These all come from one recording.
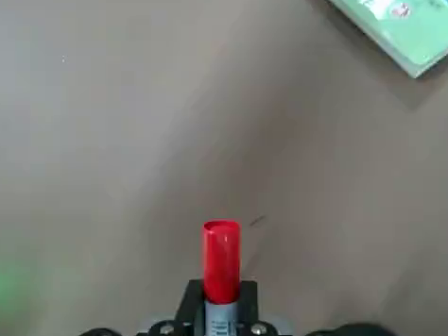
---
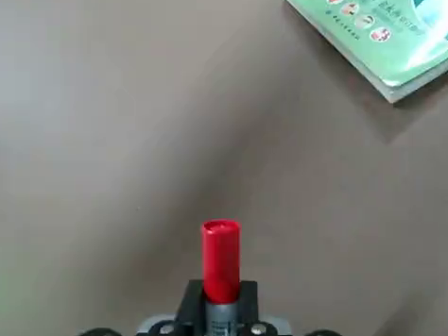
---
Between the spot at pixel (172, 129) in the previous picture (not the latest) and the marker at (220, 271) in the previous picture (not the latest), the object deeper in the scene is the spot at pixel (172, 129) in the previous picture (not the latest).
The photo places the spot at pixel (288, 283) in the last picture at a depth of 0.266 meters.
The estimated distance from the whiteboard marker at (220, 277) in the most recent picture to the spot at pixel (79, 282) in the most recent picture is 0.251 meters.
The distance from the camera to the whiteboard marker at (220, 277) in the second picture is 0.139 meters.
